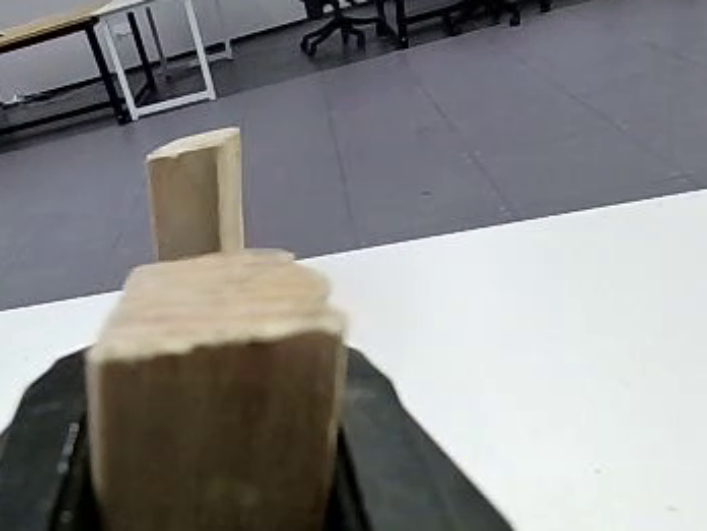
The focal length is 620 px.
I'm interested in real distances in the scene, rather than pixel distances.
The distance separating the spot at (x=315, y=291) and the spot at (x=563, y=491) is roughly 27.7 cm.
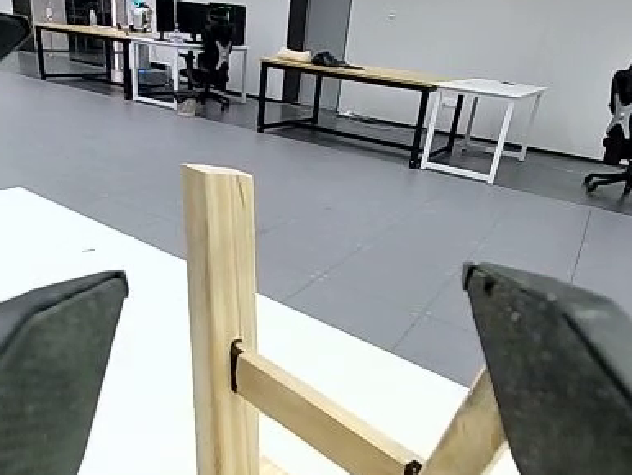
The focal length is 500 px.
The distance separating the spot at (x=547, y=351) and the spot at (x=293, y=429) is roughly 15.5 cm.
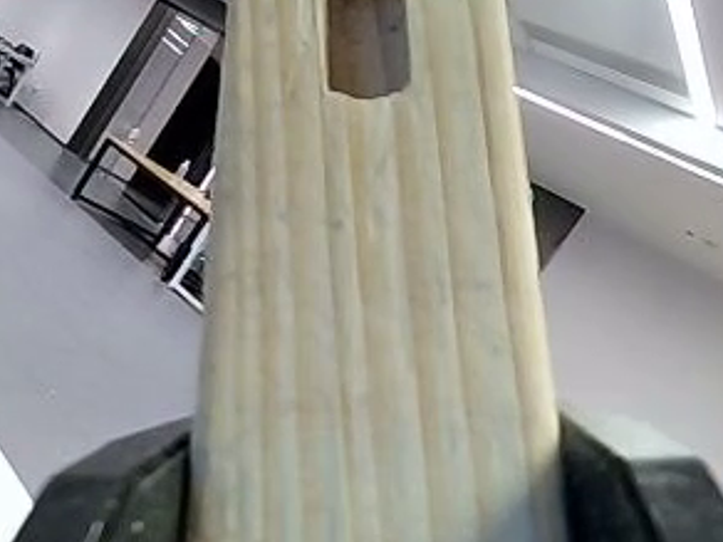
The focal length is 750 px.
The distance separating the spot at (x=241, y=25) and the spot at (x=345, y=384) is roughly 5.5 cm.
